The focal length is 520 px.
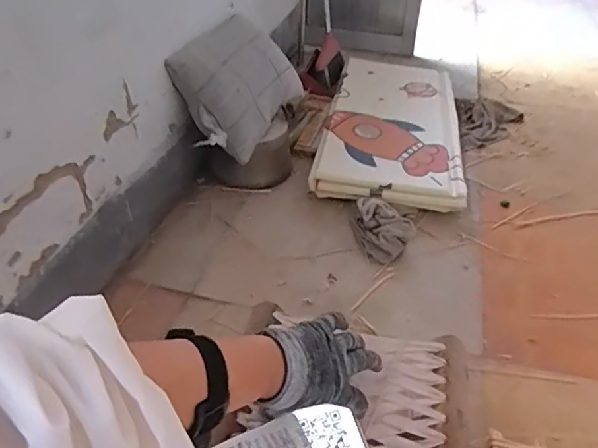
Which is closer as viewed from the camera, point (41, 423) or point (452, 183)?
point (41, 423)

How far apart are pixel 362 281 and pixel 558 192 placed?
1.974 feet

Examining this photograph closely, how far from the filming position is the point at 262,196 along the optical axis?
1.326 m

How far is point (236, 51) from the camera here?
1252 millimetres

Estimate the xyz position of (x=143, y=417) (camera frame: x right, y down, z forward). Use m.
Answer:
(-0.080, 0.099, 0.266)

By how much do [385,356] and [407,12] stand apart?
5.490ft

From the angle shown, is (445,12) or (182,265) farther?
(445,12)

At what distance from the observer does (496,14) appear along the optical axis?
7.722 ft

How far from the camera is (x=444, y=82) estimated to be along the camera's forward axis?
1.698m

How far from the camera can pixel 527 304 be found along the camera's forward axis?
3.417 feet

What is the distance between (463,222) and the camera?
124.3cm

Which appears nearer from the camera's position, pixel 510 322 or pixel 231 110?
pixel 510 322

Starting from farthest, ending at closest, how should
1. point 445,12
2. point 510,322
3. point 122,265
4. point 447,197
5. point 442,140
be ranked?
point 445,12
point 442,140
point 447,197
point 122,265
point 510,322

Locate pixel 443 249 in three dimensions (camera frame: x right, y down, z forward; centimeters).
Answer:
(32.0, 5.6, 115.4)

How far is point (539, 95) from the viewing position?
171.0 centimetres

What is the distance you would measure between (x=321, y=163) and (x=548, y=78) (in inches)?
39.92

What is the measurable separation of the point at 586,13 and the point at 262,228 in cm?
195.4

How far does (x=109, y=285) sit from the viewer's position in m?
1.080

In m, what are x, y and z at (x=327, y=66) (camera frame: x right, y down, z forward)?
(0.095, -0.536, 1.764)

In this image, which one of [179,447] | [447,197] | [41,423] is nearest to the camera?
[41,423]

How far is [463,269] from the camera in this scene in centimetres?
111.2

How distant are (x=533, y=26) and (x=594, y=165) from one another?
43.50 inches

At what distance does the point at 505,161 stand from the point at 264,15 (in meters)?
0.879
